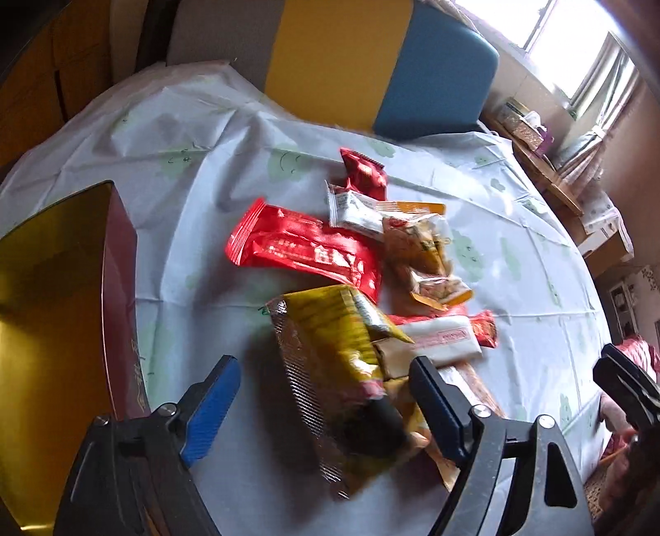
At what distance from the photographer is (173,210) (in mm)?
175

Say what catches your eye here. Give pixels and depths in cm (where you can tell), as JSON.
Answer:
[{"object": "red packet", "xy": [305, 247], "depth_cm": 17.4}, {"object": "white packet", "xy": [441, 338], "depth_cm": 15.7}, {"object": "yellow packet", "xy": [331, 342], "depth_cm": 11.2}, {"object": "gold-lined box", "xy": [48, 309]}]

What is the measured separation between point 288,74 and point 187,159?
2.088ft

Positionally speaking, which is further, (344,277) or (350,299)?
(344,277)

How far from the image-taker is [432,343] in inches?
6.11

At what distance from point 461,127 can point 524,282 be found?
74.2cm

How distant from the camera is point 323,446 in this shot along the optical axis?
10.5 cm

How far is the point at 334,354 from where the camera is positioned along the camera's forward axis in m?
0.109

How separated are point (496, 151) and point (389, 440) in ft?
2.918

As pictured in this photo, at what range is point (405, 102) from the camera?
0.638m

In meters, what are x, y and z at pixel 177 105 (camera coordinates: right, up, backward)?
(-0.220, 0.274, -0.259)

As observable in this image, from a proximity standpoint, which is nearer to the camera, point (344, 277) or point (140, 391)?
point (140, 391)

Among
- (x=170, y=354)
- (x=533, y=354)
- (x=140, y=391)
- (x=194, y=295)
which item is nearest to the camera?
(x=140, y=391)

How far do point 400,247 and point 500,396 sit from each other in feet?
0.554

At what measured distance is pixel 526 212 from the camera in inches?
14.87

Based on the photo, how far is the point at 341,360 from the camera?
0.106 metres

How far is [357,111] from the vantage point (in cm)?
67.5

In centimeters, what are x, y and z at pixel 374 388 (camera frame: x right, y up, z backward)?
(2.1, -4.1, -9.8)
